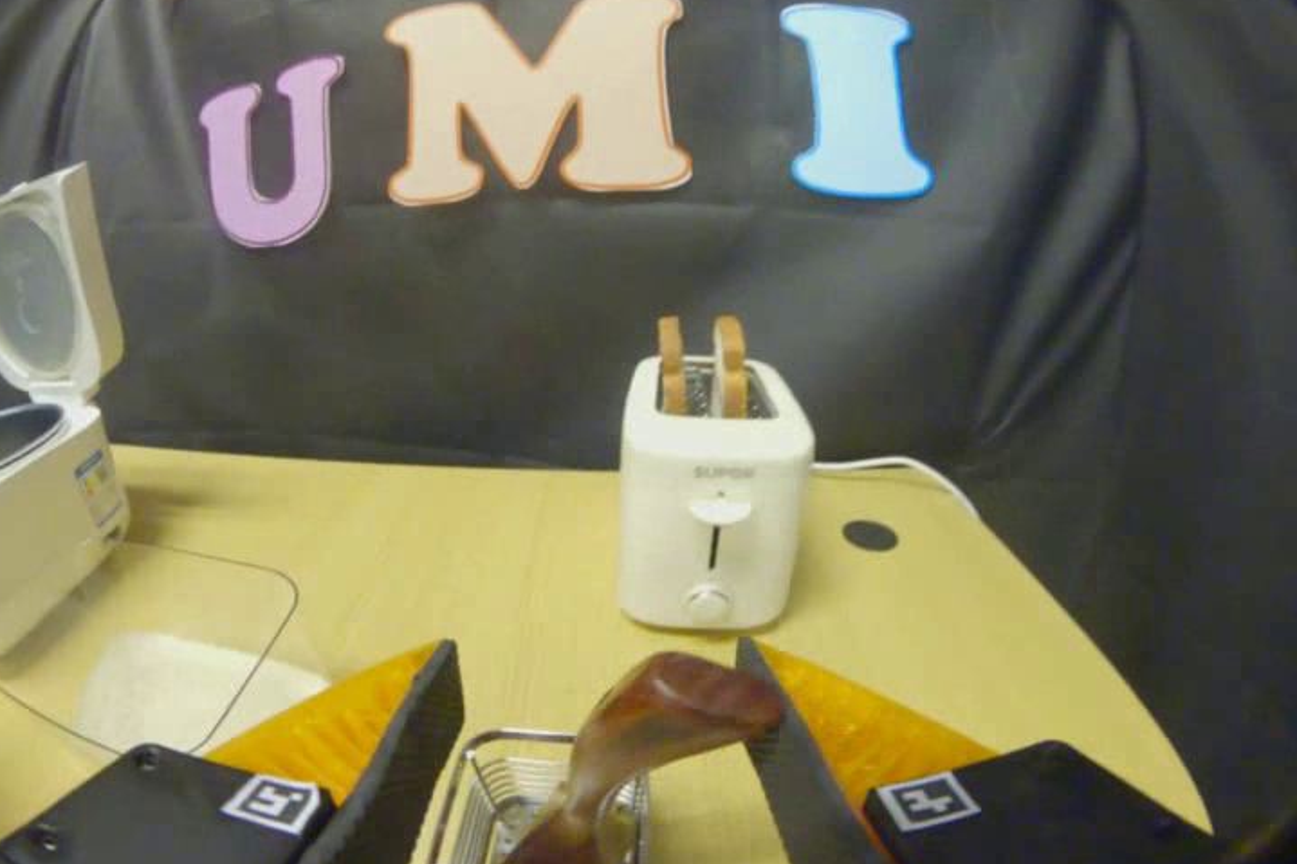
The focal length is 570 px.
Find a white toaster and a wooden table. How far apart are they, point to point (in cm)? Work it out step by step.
White toaster: pixel (711, 487), depth ≈ 32.3 cm
Wooden table: pixel (462, 551), depth ≈ 47.5 cm
Offset in the image plane ≈ 20.2 cm
Depth offset = 47.5 - 32.3 = 15.2 cm
Total distance = sqrt(offset in the image plane^2 + depth offset^2) = sqrt(20.2^2 + 15.2^2) = 25.3 cm
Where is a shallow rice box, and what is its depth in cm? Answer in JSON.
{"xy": [174, 684], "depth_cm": 27.0}
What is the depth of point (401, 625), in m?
0.378
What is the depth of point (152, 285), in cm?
68.6
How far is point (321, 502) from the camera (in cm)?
53.7
